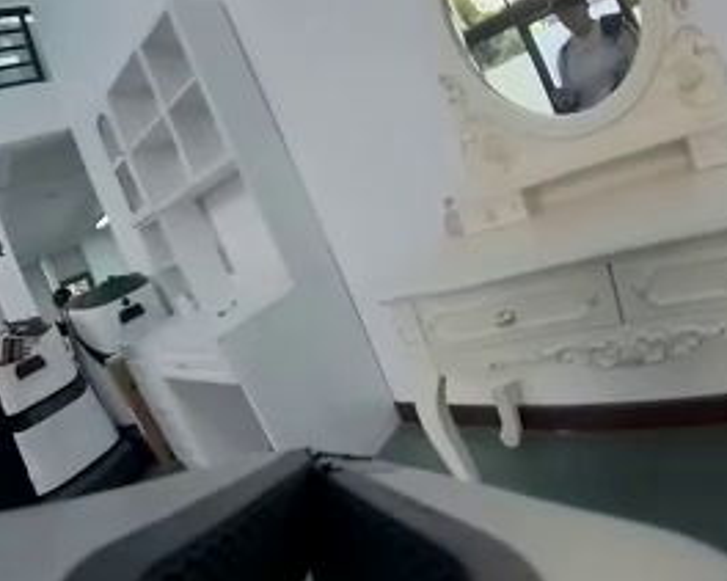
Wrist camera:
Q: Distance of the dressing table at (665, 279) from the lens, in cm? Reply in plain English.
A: Judging by eye, the dressing table at (665, 279) is 61 centimeters from the camera.
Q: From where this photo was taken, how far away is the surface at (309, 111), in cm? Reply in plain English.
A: In camera coordinates, the surface at (309, 111) has a depth of 137 centimeters.
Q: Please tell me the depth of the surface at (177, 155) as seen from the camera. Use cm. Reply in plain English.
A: The camera is separated from the surface at (177, 155) by 178 centimeters.
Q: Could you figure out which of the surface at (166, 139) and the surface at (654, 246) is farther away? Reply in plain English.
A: Of the surface at (166, 139) and the surface at (654, 246), the one sitting further away is the surface at (166, 139).
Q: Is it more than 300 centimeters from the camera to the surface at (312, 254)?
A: No
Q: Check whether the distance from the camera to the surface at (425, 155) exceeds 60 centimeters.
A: Yes
